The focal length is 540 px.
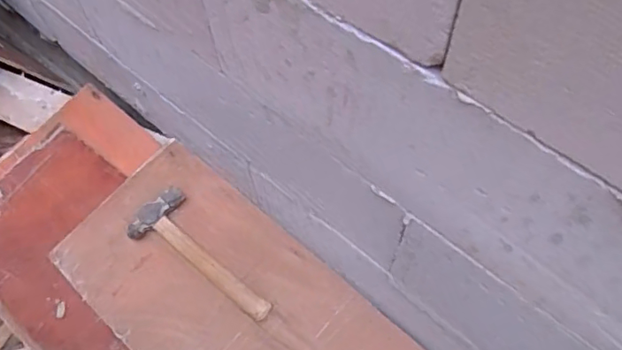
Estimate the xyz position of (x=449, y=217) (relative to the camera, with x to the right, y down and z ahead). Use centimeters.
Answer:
(12.3, 3.8, 48.3)

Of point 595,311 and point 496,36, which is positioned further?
point 595,311

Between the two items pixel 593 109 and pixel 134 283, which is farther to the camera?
pixel 134 283

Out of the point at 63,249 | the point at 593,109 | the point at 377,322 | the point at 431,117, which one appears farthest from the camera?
the point at 63,249

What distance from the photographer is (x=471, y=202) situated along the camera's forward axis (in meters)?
0.44

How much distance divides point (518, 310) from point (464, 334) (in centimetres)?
17.1

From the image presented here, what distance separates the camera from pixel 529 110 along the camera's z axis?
1.032 feet

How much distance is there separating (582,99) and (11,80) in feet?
4.18

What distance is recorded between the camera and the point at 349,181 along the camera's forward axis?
722 millimetres

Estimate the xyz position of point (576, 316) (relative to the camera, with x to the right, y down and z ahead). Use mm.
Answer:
(223, 119, 454)

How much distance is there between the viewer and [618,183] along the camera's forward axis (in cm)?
30.8

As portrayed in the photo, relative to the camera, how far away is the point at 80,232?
100.0cm

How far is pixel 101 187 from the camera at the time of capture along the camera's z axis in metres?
1.05

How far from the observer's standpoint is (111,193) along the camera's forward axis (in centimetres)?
103.5

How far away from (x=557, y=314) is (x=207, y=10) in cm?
42.8

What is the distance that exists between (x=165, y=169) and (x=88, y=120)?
24.0cm

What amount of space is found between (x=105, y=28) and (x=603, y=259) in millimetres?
768

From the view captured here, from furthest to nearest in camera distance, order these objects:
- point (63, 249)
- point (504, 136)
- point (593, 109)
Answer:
point (63, 249)
point (504, 136)
point (593, 109)

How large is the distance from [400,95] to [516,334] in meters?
0.32

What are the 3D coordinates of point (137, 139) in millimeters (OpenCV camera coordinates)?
(-354, -73, 1102)

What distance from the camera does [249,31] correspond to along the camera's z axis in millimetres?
500

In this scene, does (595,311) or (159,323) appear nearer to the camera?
(595,311)

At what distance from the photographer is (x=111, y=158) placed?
1091 mm
